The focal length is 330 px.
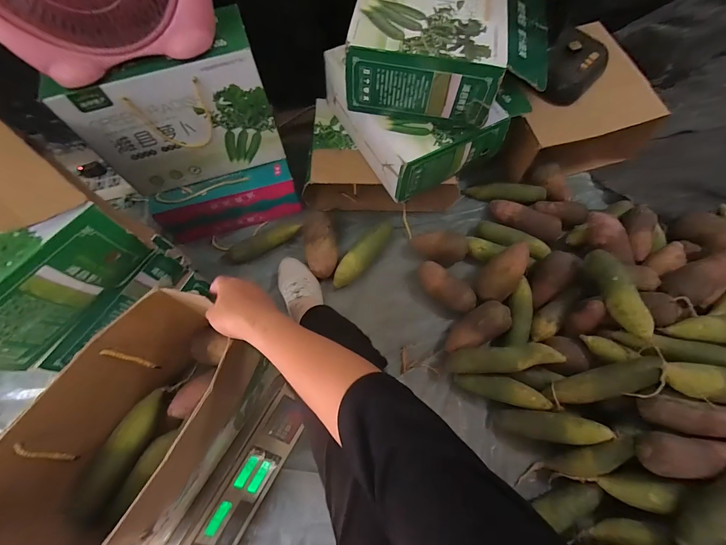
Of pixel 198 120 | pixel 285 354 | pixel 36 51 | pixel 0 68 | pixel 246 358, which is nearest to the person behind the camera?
pixel 285 354

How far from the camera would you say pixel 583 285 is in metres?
0.766

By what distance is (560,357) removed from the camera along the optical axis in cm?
65.9

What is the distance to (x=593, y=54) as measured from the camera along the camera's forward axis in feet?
2.675

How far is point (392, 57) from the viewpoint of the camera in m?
0.565

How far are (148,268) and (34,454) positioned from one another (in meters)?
0.299

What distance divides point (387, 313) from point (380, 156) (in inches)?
14.17

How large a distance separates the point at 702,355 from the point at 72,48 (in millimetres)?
1275

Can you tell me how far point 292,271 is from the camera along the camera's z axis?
792 mm

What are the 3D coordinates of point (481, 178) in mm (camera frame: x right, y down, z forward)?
(326, -257, 919)

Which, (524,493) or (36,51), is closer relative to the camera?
(36,51)

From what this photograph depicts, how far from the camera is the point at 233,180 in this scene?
0.808m

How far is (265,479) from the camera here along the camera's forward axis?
0.664m

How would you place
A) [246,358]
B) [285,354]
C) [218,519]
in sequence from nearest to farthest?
[285,354]
[246,358]
[218,519]

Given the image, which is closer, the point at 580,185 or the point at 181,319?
the point at 181,319

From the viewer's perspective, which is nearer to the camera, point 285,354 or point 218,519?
point 285,354

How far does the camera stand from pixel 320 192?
90.0cm

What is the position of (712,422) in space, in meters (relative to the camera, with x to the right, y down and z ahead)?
(0.579, 0.249, 0.555)

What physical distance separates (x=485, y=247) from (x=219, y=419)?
66.7 centimetres

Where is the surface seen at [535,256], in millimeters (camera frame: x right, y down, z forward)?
(411, -39, 797)

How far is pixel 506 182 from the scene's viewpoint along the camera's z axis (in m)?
0.903

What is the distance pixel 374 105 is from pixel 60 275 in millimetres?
580

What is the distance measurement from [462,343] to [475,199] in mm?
441
